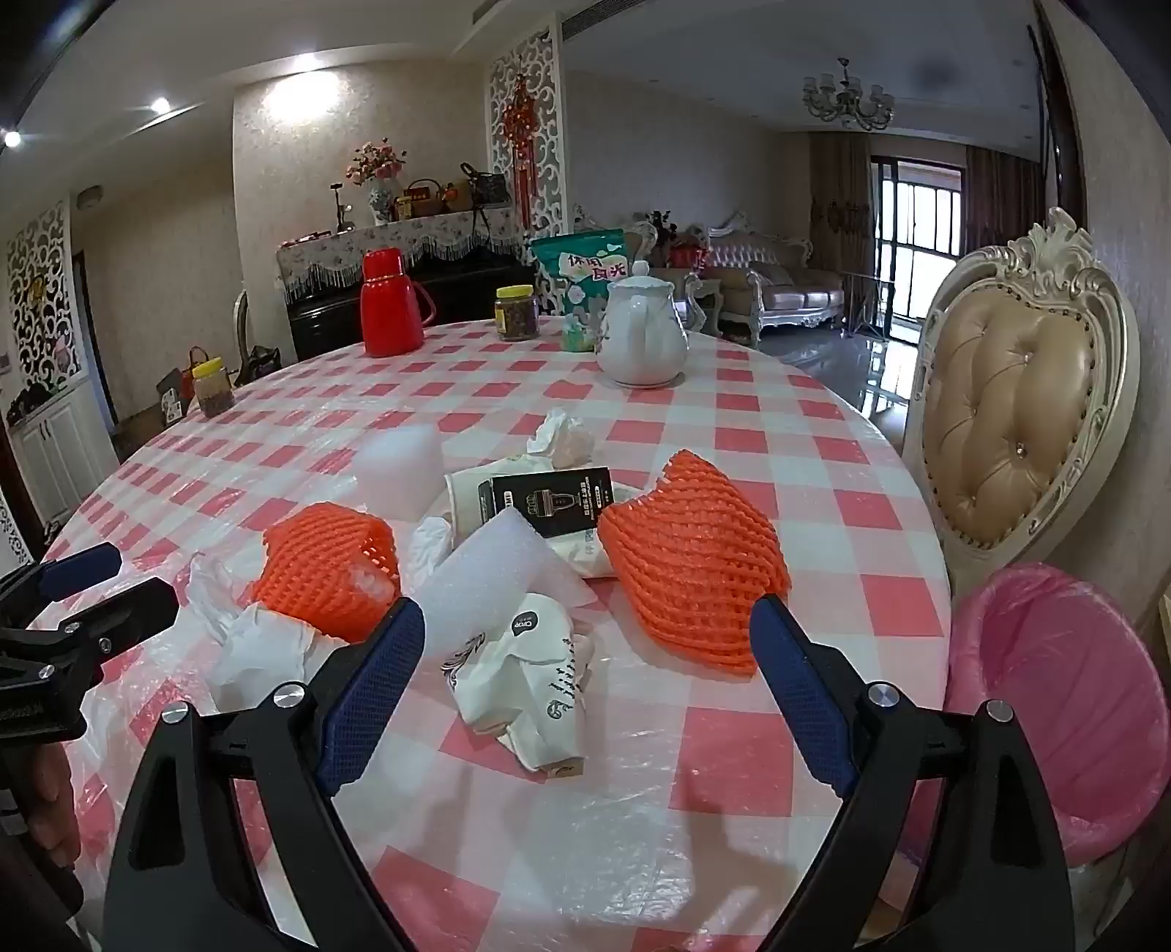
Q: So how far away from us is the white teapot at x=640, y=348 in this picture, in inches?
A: Roughly 21.6 in
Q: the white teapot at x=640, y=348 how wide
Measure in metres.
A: Roughly 0.113 m
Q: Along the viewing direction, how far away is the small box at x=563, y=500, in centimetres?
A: Roughly 29.2 cm
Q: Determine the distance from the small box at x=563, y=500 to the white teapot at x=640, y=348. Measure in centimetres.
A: Roughly 32.4 cm
